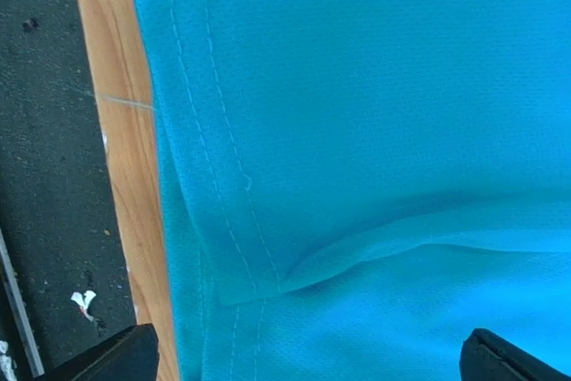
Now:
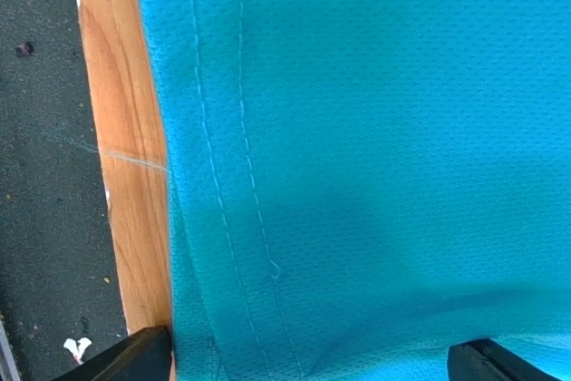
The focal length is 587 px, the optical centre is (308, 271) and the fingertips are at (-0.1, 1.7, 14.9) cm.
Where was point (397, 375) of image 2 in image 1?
[367, 297]
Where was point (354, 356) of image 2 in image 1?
[322, 262]
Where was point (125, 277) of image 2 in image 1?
[124, 220]
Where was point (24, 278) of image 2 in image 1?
[35, 235]
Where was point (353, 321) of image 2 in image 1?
[319, 232]
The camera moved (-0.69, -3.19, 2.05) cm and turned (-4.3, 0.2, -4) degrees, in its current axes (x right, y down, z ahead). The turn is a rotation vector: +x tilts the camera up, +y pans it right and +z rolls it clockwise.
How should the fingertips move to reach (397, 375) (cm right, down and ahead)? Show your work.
In image 1: (367, 297)
Lens distortion: small
Without the rotation = (367, 297) rotated by (4.3, -0.2, 4) degrees = (364, 257)
Shift in y = 257 - 375 = -118 px
Pixels from centre = 257 - 271 = -14 px
Depth = (focal length * move down - pixels from centre * move ahead) / shift = (587 * (-3.19) - (-14) * 2.05) / (-118) = (-1872.53 - (-28.7)) / (-118) = -1843.83 / (-118) = 15.6 cm
Right of the camera = (x - centre x) * depth / focal length = (397 - 308) * 15.6 / 587 = 2.4 cm
Down from the camera = (y - centre y) * depth / focal length = (375 - 271) * 15.6 / 587 = 2.8 cm
From the fingertips = (right, down, depth) - fingertips = (2.4, 2.8, 15.6) - (-0.1, 1.7, 14.9) = (2.5, 1.1, 0.7) cm
Between the fingers? maybe
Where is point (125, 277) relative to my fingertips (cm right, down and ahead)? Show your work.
In image 1: (124, 220)
Lens distortion: small
Without the rotation = (124, 220) rotated by (4.3, -0.2, 4) degrees = (125, 162)
Shift in y = 162 - 277 = -115 px
Pixels from centre = 162 - 271 = -109 px
Depth = (focal length * move down - pixels from centre * move ahead) / shift = (587 * (-3.19) - (-109) * 2.05) / (-115) = (-1872.53 - (-223.45)) / (-115) = -1649.08 / (-115) = 14.3 cm
Right of the camera = (x - centre x) * depth / focal length = (125 - 308) * 14.3 / 587 = -4.5 cm
Down from the camera = (y - centre y) * depth / focal length = (277 - 271) * 14.3 / 587 = 0.1 cm
From the fingertips = (right, down, depth) - fingertips = (-4.5, 0.1, 14.3) - (-0.1, 1.7, 14.9) = (-4.4, -1.6, -0.6) cm
Between the fingers? maybe
